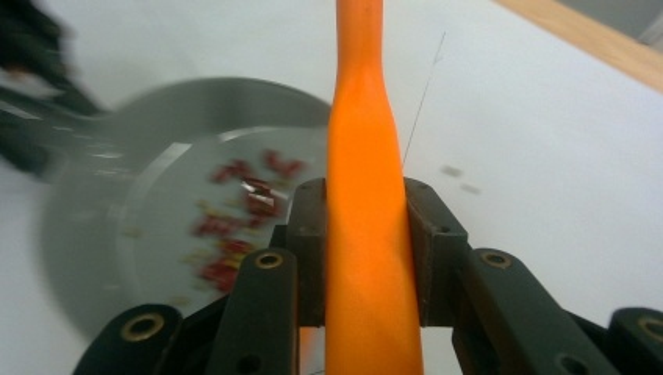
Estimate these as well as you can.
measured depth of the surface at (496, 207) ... 0.215 meters
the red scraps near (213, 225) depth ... 0.203 meters
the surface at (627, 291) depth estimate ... 0.188 meters
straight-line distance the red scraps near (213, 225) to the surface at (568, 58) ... 0.326 meters
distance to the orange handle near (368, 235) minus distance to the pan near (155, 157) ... -0.145 meters
